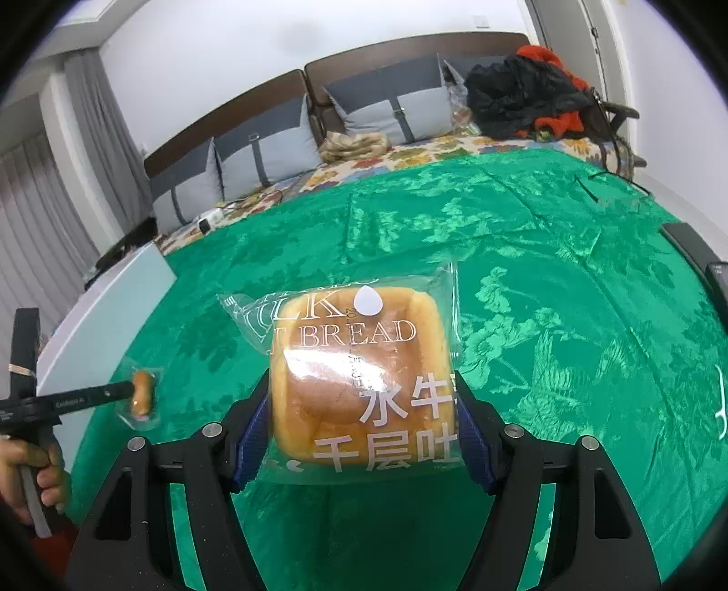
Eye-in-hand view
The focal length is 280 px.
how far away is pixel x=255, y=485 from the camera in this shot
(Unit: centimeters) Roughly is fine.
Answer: about 15 centimeters
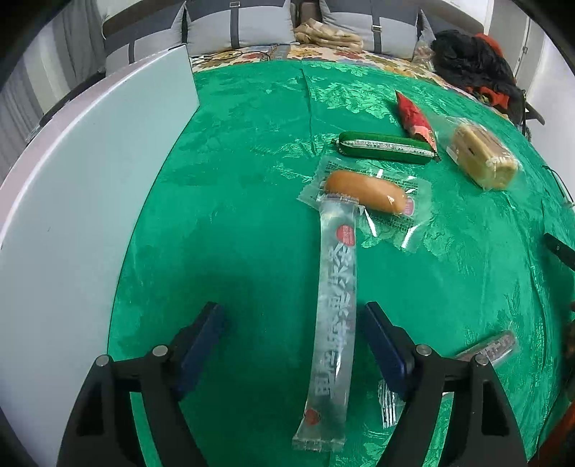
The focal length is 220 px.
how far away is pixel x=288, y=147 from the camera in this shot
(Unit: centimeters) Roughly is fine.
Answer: about 19 centimeters
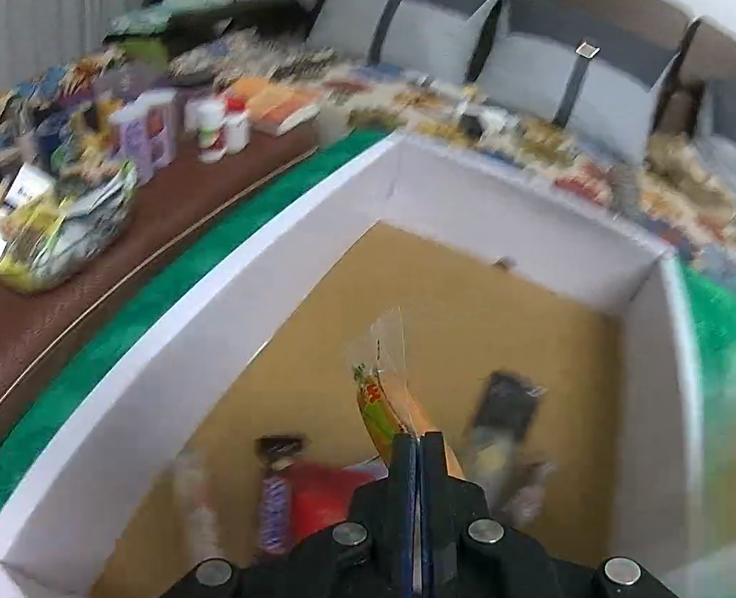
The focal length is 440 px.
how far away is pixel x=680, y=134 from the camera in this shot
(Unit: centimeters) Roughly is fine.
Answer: about 110 centimeters
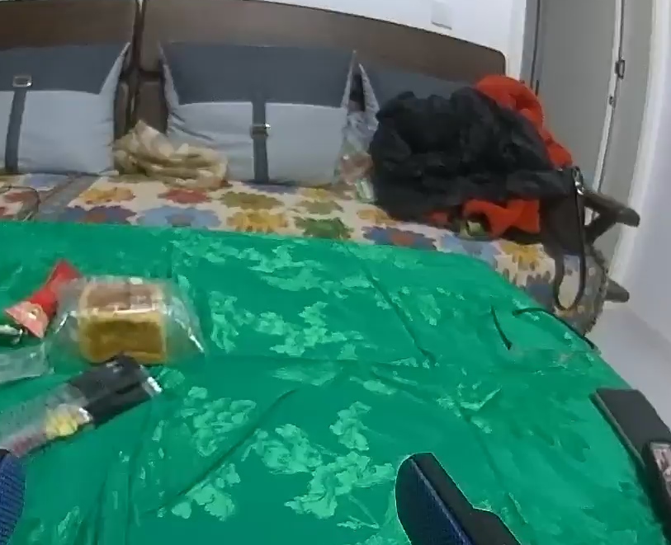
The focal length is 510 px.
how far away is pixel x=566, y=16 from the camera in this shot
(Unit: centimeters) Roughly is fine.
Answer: about 245 centimeters
